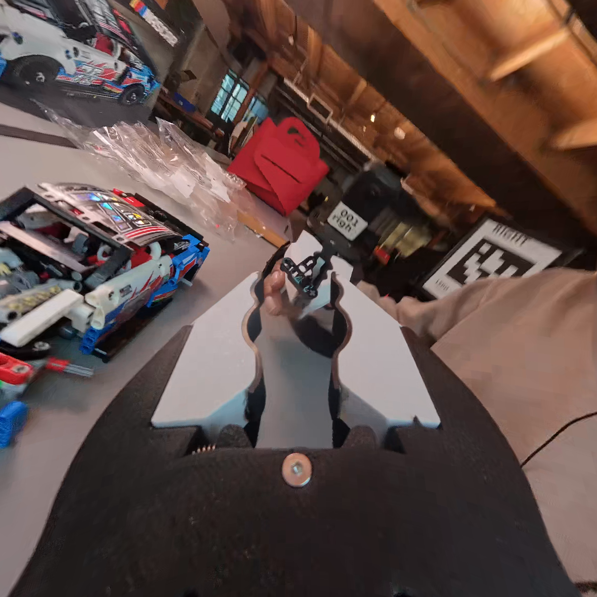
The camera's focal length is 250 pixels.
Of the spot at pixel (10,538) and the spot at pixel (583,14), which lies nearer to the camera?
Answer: The spot at pixel (10,538).
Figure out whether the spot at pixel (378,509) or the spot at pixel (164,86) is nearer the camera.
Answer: The spot at pixel (378,509).
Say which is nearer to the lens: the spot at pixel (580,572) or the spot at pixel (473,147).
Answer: The spot at pixel (580,572).
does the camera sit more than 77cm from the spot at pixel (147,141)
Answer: No.
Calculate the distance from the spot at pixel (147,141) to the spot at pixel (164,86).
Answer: 293.5cm.
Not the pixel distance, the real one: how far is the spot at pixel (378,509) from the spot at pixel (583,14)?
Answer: 352.8cm.
